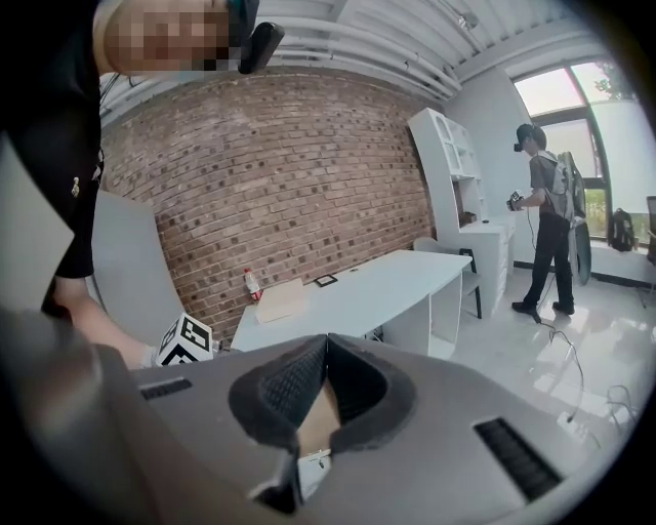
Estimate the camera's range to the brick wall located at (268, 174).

856 mm

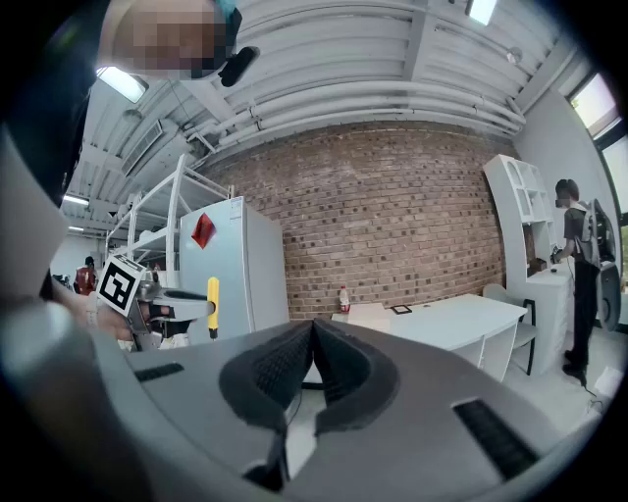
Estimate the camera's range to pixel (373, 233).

1144 mm

